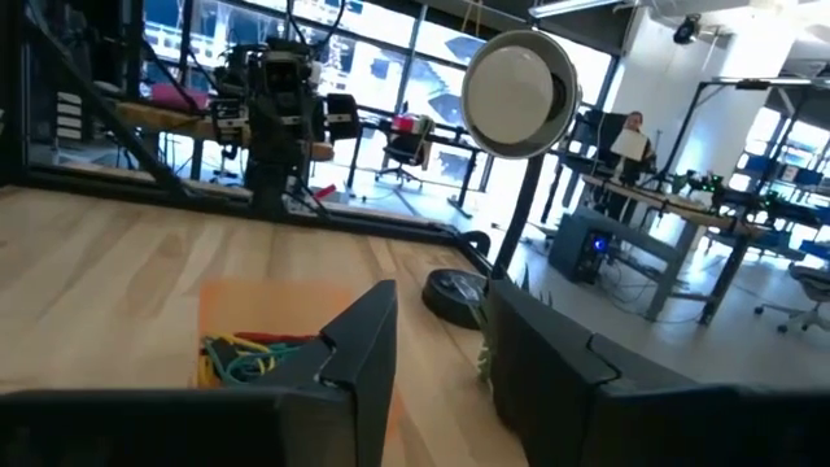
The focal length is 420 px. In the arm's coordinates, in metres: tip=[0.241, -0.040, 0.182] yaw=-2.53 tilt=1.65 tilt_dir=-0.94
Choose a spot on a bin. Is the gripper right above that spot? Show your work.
Bin: pixel (260, 308)
Spot straight below the gripper: below the image
Offset right in the image ≈ -0.143 m
Offset up in the image ≈ 0.321 m
Image right, in the arm's axes = (cos(yaw), sin(yaw)) = (cos(-2.53), sin(-2.53)) = (-0.819, -0.574)
Image up, in the arm's axes = (-sin(yaw), cos(yaw)) = (0.574, -0.819)
Move = offset right × image right + offset up × image up = -0.143 × (-0.819, -0.574) + 0.321 × (0.574, -0.819) = (0.301, -0.181) m
New position = tip + move = (0.241, -0.040) + (0.301, -0.181) = (0.542, -0.221) m
Distance to move = √(0.301² + (-0.181)²) = 0.351 m
Lined up (within 0.02 m)? 0.351 ≥ 0.02, so no
